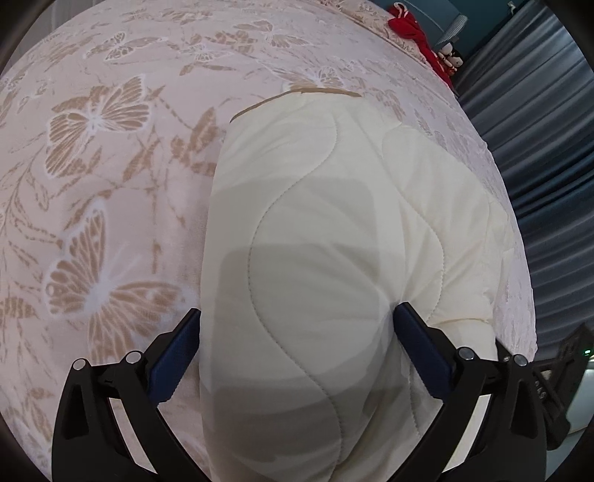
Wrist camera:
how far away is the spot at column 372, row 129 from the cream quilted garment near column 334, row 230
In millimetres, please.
107 mm.
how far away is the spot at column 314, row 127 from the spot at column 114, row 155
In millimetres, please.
158 mm.
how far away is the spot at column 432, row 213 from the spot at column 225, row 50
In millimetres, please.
321 mm.
